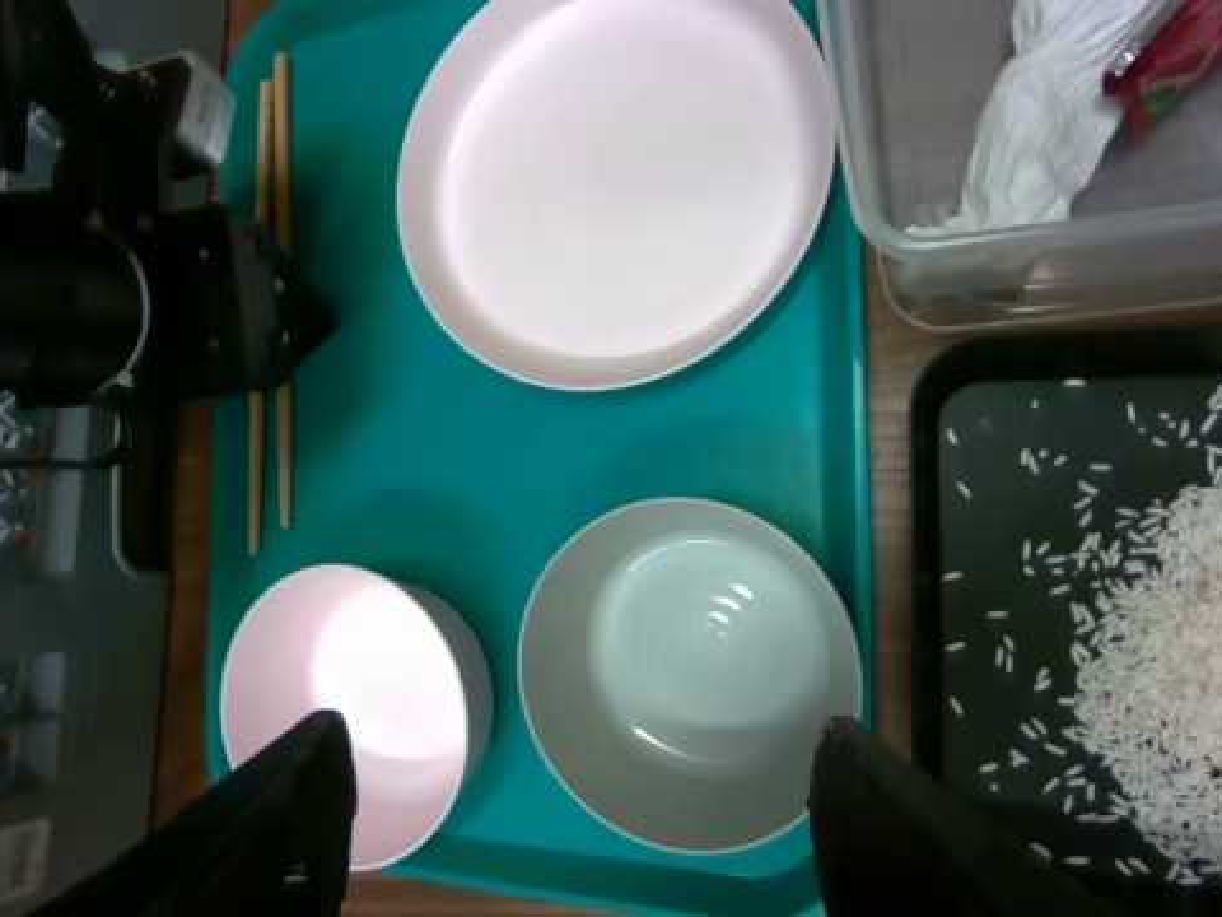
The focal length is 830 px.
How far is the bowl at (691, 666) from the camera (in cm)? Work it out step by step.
Real size: about 12.2 cm
Edges: (605, 821), (765, 522)
Size in pixels = sqrt((765 - 605)^2 + (821 - 522)^2) = 339 px
Depth = focal length * real size / size in pixels = 830 * 12.2 / 339 = 29.9 cm
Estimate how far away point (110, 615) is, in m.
0.403
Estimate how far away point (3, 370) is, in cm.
25.2
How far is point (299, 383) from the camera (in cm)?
40.8
